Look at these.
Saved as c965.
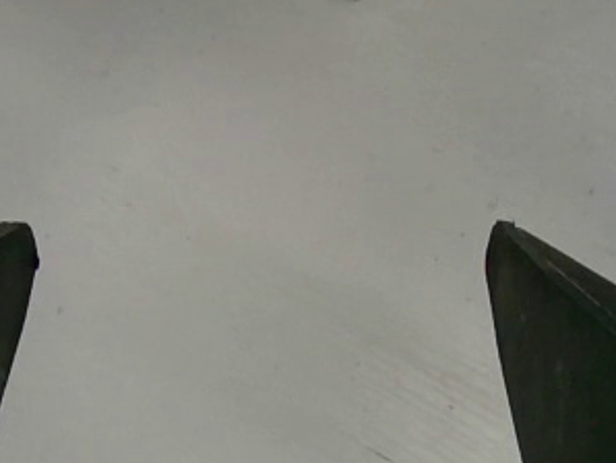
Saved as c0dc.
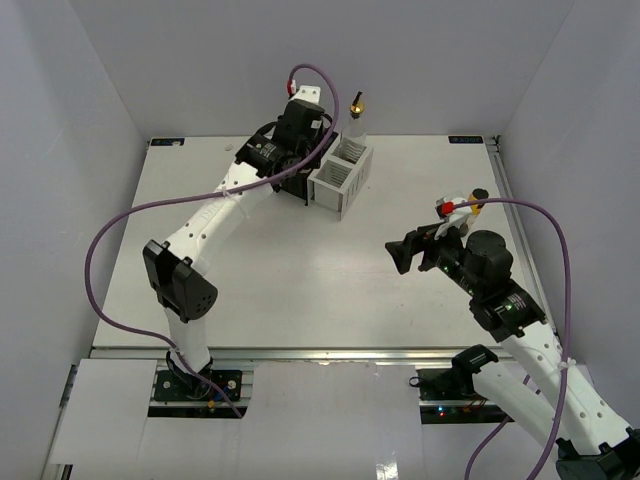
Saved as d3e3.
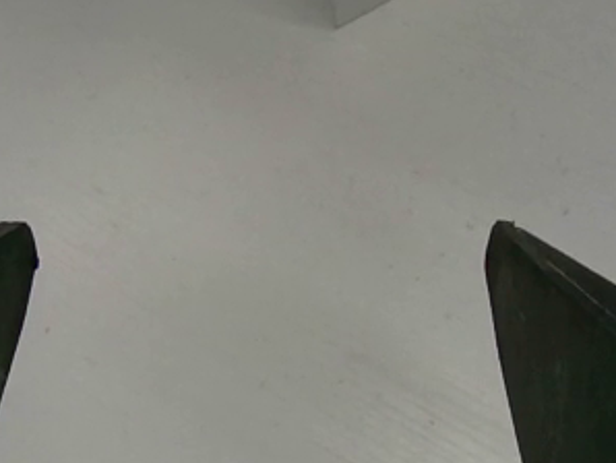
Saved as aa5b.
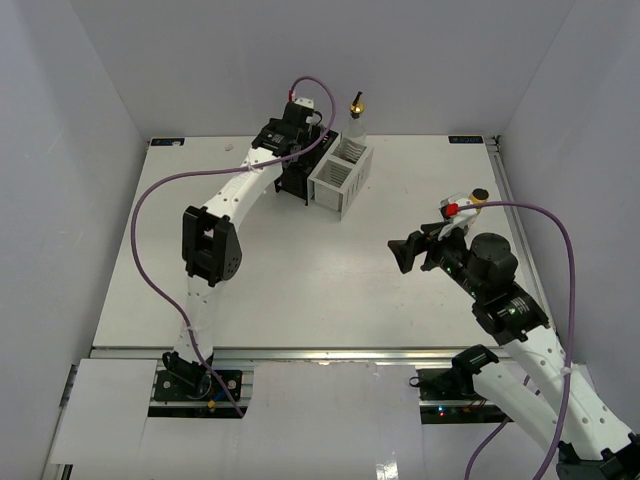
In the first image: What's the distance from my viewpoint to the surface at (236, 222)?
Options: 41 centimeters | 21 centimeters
41 centimeters

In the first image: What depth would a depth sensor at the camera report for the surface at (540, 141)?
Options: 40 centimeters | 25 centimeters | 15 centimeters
40 centimeters

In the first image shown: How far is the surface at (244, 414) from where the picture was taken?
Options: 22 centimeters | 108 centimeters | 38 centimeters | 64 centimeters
38 centimeters

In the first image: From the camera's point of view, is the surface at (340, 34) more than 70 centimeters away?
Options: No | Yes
No

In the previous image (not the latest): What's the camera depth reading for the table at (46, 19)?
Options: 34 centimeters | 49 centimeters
49 centimeters

